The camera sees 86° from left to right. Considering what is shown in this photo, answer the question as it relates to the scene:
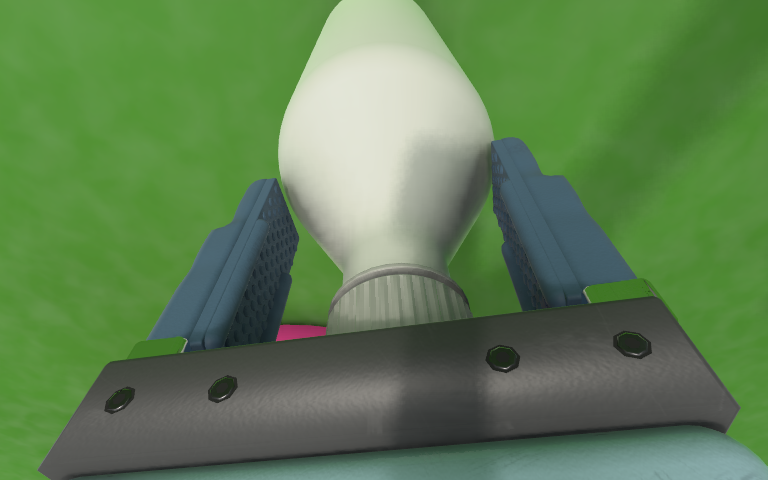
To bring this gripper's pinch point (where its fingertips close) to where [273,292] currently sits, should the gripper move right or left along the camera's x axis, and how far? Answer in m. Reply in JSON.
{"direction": "left", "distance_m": 0.036}

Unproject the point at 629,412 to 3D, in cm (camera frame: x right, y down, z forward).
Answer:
(3.0, 2.1, 5.1)

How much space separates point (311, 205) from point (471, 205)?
5.1cm

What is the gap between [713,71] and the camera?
34.9cm

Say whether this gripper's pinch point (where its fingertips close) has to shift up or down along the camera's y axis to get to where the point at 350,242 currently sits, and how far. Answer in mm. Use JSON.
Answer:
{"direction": "down", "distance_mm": 18}

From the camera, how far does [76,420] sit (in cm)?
6.6

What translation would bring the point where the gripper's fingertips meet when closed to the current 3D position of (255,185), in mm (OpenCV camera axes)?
(-46, -2, -8)

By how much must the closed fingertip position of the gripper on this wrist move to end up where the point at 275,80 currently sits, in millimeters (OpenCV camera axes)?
(-94, -120, 204)

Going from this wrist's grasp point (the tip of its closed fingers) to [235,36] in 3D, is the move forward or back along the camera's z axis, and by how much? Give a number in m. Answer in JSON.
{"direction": "forward", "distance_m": 0.184}

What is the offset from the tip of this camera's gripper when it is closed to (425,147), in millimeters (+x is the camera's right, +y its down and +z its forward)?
(11, -10, -32)

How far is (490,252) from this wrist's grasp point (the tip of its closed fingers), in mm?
338

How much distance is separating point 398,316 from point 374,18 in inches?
5.91

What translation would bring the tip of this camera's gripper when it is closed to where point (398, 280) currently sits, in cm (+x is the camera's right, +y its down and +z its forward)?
(0.2, 2.6, -6.7)

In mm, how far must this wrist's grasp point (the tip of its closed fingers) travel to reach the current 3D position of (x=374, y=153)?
36

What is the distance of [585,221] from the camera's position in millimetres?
96

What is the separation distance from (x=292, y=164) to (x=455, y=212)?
58mm

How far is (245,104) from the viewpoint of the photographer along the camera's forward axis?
0.370m

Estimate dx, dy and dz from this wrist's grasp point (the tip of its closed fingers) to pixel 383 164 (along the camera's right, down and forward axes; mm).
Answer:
(-1, -4, -37)

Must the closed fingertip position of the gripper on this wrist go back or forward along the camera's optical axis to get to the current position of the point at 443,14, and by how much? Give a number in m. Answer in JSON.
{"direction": "forward", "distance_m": 0.173}

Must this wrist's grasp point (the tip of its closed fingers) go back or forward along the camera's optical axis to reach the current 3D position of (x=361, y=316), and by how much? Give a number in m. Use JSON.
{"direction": "back", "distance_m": 0.072}
